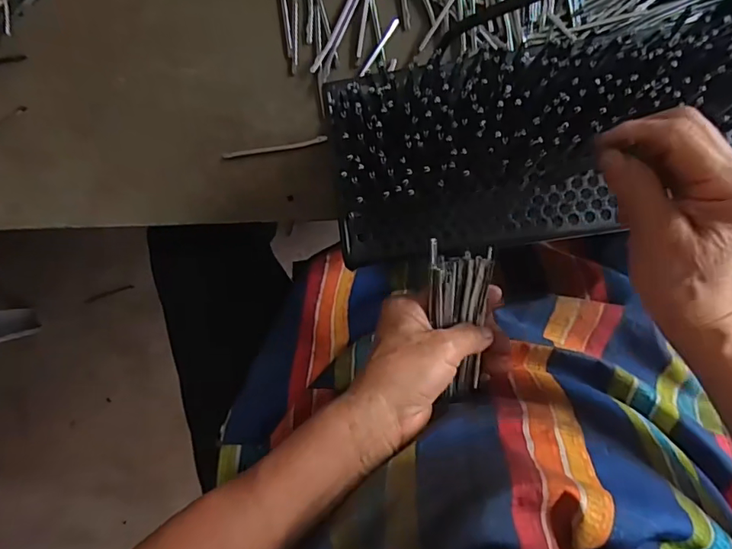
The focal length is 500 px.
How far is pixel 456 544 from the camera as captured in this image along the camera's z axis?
239 mm

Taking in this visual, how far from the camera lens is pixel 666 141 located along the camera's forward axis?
261 millimetres

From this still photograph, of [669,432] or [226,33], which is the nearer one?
[669,432]

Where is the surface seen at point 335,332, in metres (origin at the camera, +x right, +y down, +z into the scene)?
(-0.031, 0.059, 0.500)

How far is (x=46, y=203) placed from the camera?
0.470m

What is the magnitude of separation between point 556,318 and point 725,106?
7.74 inches

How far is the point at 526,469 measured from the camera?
26.3 centimetres

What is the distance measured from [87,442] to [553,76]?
1.088m

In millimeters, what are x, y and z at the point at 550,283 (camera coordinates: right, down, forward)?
(184, 9, 493)

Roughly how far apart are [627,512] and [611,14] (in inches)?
16.05

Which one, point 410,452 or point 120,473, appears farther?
point 120,473

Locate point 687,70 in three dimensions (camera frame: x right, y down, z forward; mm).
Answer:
(210, -133, 325)

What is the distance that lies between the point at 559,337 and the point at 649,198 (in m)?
0.186

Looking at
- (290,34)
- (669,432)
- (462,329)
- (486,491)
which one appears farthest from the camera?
(290,34)

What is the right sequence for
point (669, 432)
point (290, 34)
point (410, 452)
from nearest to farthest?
point (410, 452) → point (669, 432) → point (290, 34)

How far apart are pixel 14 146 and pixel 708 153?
57.1cm

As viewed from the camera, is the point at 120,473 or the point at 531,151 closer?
the point at 531,151

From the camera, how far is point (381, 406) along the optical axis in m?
0.299

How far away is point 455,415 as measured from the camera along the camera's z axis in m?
0.330

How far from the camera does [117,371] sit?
3.393ft

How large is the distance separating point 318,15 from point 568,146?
0.902 feet

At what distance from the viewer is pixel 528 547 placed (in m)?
0.240

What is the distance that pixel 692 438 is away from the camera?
38.4 centimetres
